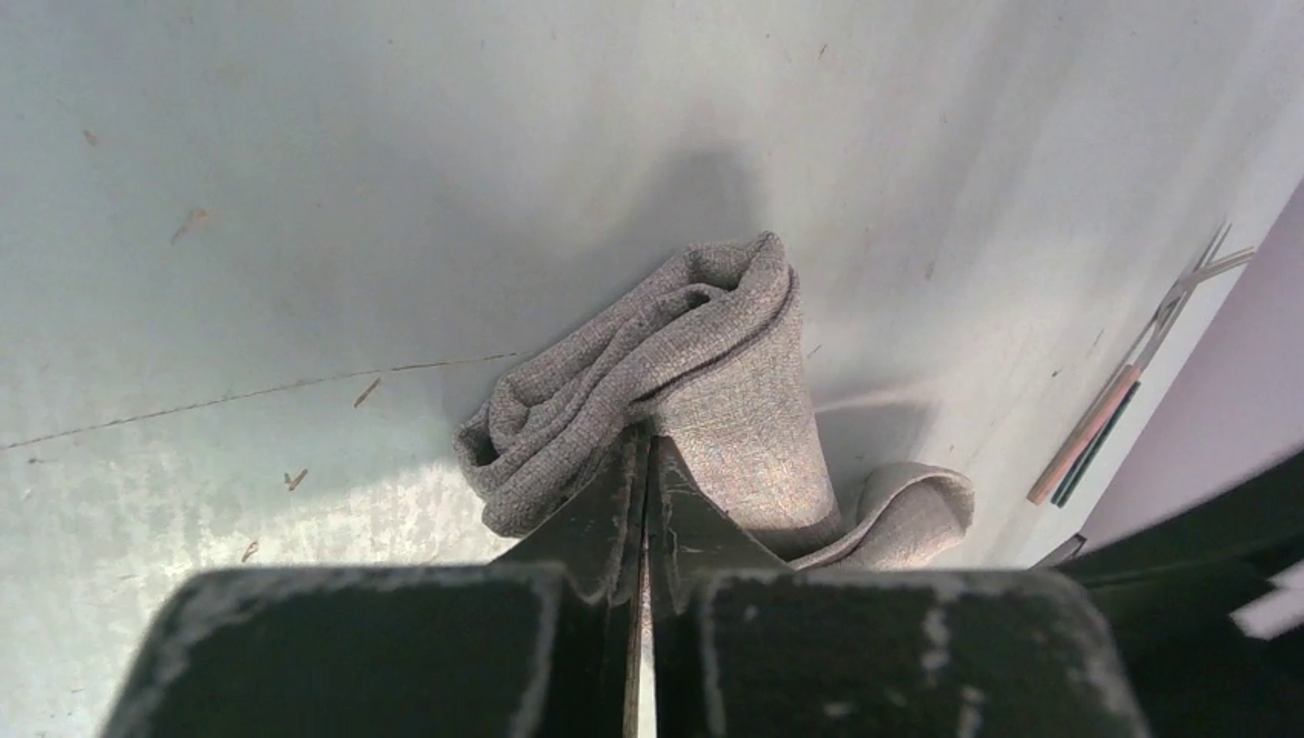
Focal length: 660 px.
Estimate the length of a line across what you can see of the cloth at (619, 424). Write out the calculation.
Real span ≈ 7.8 cm
Opposite edges: (457, 454), (805, 391)
Span in the image = √((805 − 457)² + (454 − 391)²) = 354 px
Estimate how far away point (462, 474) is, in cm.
13.4
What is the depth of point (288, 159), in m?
0.089
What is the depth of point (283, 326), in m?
0.099
